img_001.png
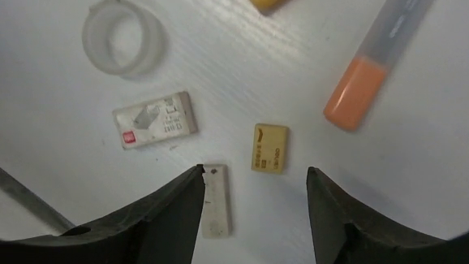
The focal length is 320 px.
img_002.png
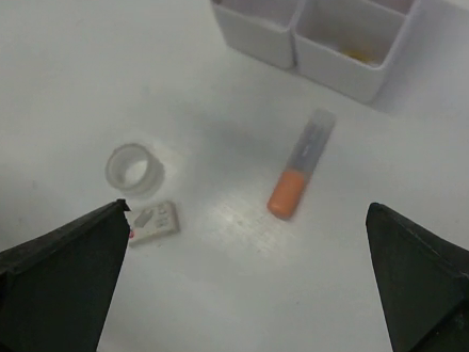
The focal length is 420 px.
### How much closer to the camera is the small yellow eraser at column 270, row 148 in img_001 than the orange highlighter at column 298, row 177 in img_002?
19.1 centimeters.

